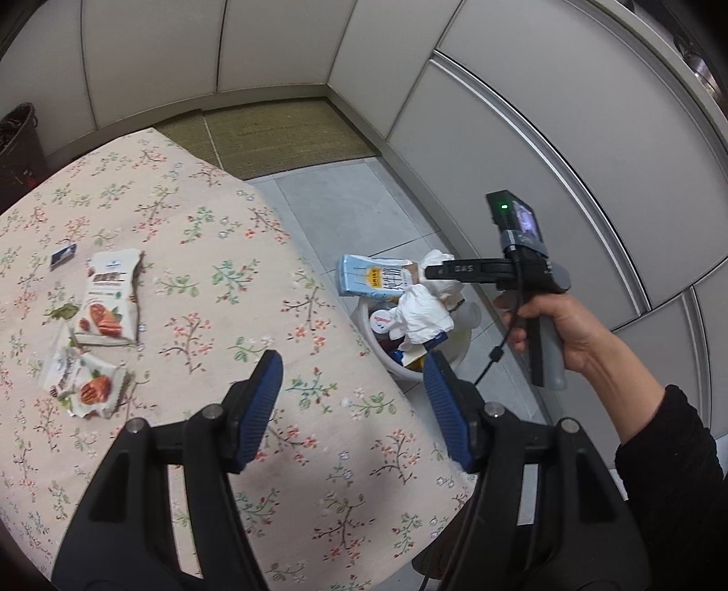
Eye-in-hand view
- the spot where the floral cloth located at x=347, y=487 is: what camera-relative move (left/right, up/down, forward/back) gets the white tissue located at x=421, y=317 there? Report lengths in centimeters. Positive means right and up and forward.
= [-8.5, -13.7, -12.5]
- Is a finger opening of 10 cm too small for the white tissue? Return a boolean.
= false
